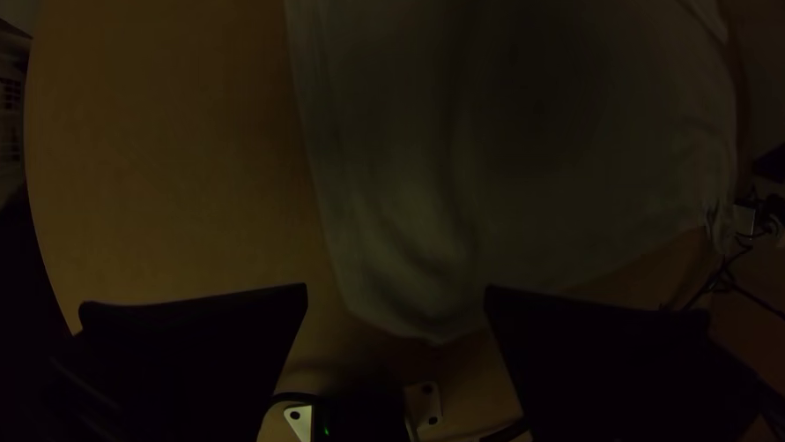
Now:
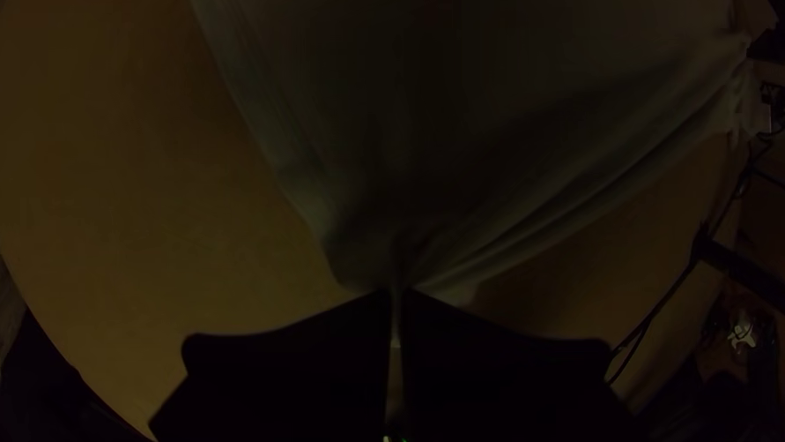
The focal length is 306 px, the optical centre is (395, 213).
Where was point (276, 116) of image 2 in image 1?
[316, 91]
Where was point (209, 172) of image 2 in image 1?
[251, 114]
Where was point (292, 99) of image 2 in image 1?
[332, 83]
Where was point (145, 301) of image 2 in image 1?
[146, 203]
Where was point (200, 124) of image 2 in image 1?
[258, 77]
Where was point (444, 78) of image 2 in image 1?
[446, 104]
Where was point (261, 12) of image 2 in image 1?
[331, 16]
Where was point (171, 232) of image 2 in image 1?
[199, 150]
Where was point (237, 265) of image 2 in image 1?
[241, 195]
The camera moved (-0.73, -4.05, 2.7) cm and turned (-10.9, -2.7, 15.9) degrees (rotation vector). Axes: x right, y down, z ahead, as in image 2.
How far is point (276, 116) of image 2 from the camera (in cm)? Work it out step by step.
Same point in image 1: (316, 91)
Lens distortion: too large to triangulate
Estimated depth ≈ 11.3 cm
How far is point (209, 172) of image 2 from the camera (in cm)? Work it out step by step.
Same point in image 1: (251, 114)
Lens distortion: too large to triangulate
Estimated depth ≈ 11.3 cm
